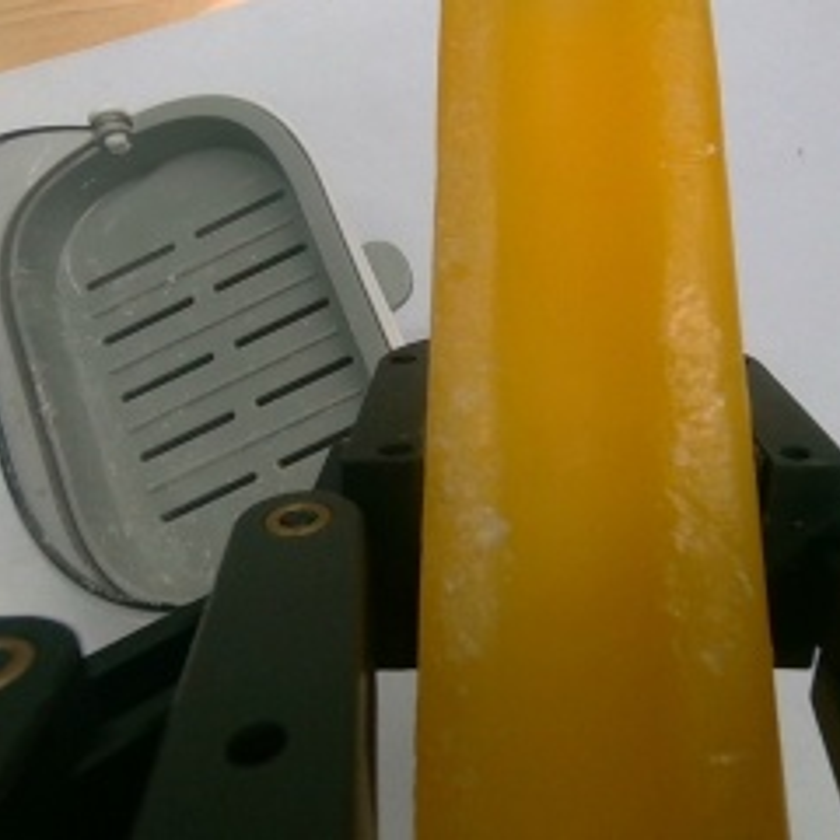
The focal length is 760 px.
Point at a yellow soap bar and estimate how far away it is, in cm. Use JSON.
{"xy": [593, 708], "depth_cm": 6.8}
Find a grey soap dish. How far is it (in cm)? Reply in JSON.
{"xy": [176, 323], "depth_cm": 18.8}
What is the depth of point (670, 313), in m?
0.078
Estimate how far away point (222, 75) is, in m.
0.247
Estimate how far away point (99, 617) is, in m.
0.195
